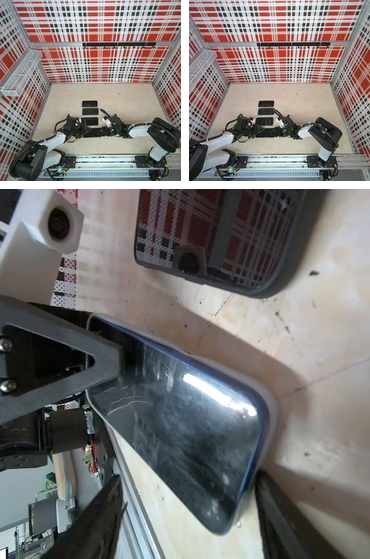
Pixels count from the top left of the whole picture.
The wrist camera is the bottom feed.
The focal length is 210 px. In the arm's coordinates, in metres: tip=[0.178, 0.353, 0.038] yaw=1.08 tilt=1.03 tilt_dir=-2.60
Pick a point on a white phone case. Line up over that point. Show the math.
White phone case: at (272, 410)
Spot straight below the gripper: (200, 481)
Error right in the image ≈ 0.029 m
Error up in the image ≈ 0.035 m
Image right, in the arm's axes = (cos(yaw), sin(yaw)) = (cos(1.08), sin(1.08)) = (0.471, 0.882)
Image up, in the arm's axes = (-sin(yaw), cos(yaw)) = (-0.882, 0.471)
Move = error right × image right + error up × image up = 0.029 × (0.471, 0.882) + 0.035 × (-0.882, 0.471) = (-0.017, 0.042) m
New position = tip + move = (0.178, 0.353) + (-0.017, 0.042) = (0.161, 0.395) m
Distance to move = √((-0.017)² + 0.042²) = 0.045 m
Lined up to begin with (within 0.02 m)? 0.045 ≥ 0.02, so no
